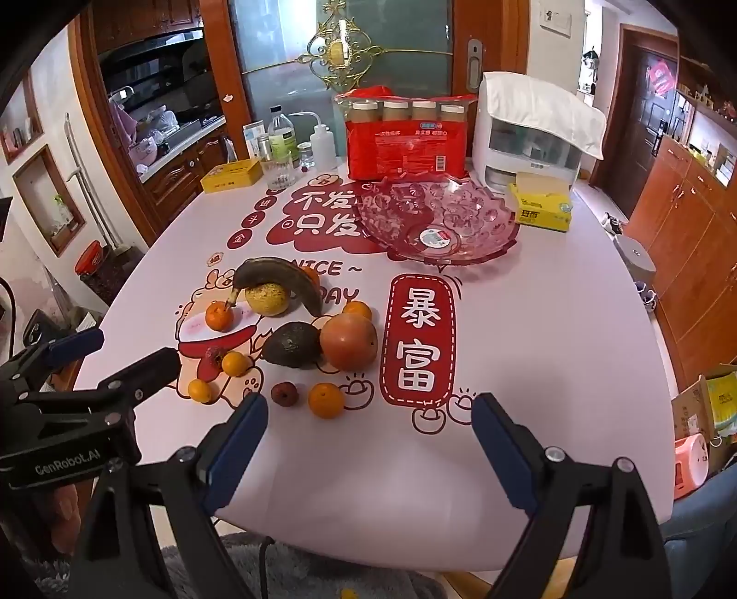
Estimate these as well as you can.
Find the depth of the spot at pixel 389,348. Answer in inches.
13.9 in
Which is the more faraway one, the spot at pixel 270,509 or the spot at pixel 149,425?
The spot at pixel 149,425
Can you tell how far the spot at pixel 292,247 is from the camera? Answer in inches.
19.0 in
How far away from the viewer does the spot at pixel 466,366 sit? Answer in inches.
13.1 in
